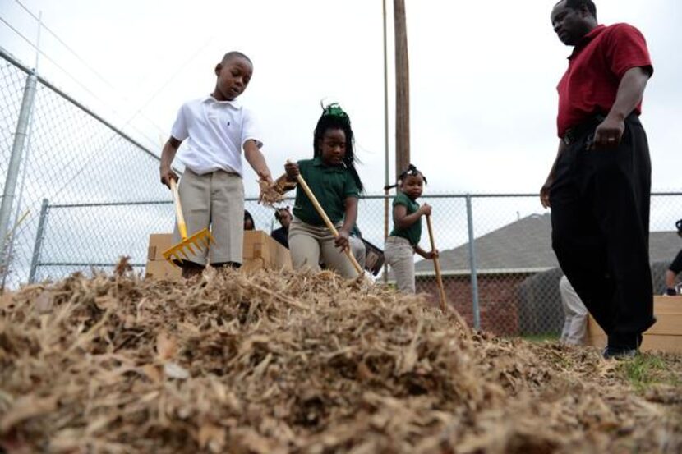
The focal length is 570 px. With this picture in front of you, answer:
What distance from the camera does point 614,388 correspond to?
6.50 ft

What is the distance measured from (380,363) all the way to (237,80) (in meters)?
3.07

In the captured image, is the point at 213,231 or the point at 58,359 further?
the point at 213,231

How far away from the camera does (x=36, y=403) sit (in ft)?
3.64

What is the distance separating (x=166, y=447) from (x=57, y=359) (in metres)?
0.41

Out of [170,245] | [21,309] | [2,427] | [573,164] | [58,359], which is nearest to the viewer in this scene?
[2,427]

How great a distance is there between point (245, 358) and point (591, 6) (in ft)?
10.4

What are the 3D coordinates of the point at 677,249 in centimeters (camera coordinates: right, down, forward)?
(1104, 73, 1855)

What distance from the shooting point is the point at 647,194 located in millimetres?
2957

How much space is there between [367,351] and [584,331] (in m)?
5.38

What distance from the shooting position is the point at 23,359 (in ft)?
4.11

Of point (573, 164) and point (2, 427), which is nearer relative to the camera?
point (2, 427)

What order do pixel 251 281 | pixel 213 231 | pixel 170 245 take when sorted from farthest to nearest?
pixel 170 245 → pixel 213 231 → pixel 251 281

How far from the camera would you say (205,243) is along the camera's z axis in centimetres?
355

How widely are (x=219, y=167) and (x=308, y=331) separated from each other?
2.44 metres

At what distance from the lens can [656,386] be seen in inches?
74.5

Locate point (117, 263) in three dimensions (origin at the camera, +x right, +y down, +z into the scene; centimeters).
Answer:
(-86, 14, 219)

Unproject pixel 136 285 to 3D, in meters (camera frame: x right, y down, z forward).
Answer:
(-0.74, 0.21, 2.06)

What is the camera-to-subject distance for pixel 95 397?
1.25m

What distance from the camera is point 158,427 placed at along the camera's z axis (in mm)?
1161

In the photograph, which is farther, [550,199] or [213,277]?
[550,199]

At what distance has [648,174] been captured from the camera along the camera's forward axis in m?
2.99

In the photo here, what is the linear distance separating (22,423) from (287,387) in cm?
56
